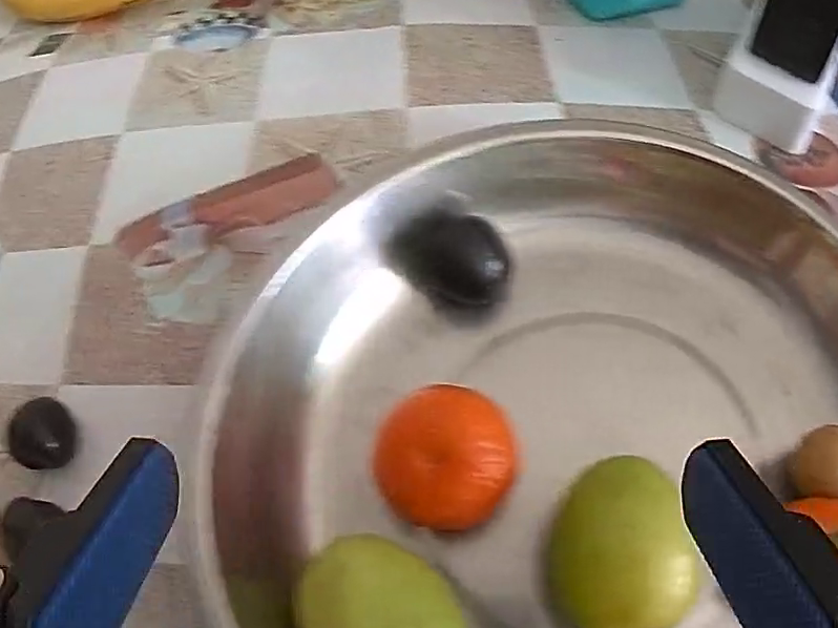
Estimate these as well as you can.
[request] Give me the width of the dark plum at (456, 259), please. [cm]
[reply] About 4.0 centimetres
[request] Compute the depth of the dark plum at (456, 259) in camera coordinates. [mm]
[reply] About 209 millimetres
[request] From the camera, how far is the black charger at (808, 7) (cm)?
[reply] About 21.2 centimetres
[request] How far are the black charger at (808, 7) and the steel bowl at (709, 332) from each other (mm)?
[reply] About 139 millimetres
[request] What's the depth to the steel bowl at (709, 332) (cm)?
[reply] About 20.8 centimetres
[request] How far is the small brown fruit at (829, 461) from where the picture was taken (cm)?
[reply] About 15.9 centimetres
